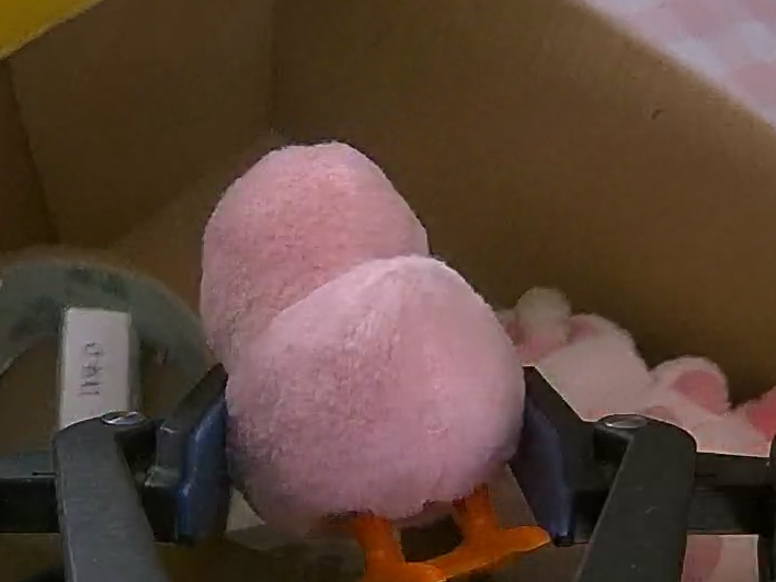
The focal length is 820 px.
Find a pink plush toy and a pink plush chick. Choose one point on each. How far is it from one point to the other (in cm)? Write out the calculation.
Pink plush toy: at (377, 389), depth ~ 10.5 cm
Pink plush chick: at (310, 210), depth ~ 13.4 cm
Difference in the image plane ~ 2.5 cm
Depth difference = 13.4 - 10.5 = 2.9 cm
Straight-line distance = sqrt(difference in the image plane**2 + depth difference**2) = sqrt(2.5**2 + 2.9**2) = 3.8 cm
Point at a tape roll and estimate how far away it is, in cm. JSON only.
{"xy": [6, 305], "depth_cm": 20.7}
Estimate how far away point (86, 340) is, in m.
0.20
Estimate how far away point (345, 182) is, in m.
0.14
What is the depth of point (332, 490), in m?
0.11
